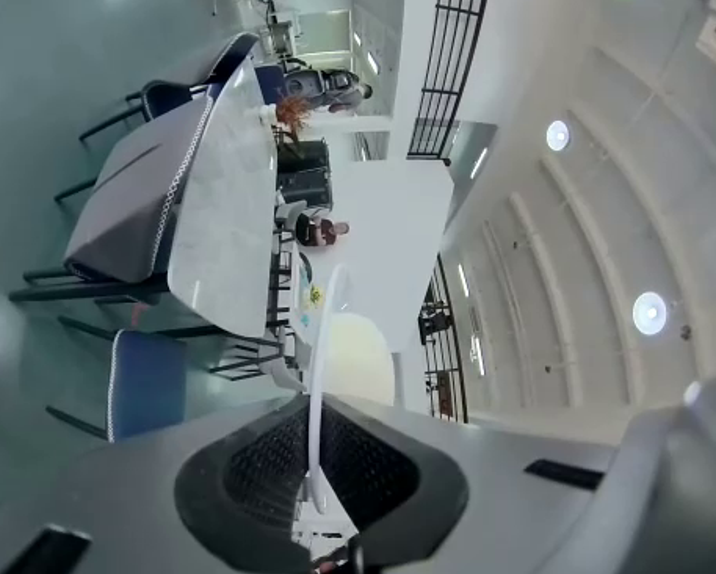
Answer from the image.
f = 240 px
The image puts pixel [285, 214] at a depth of 2.1 m.
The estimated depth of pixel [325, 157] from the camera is 3.8 m.
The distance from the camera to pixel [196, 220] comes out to 0.4 m.
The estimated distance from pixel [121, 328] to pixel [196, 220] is 0.9 m.
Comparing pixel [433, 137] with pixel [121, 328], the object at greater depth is pixel [433, 137].
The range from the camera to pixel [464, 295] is 7.9 m.
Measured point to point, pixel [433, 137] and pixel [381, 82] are 1.6 m apart.
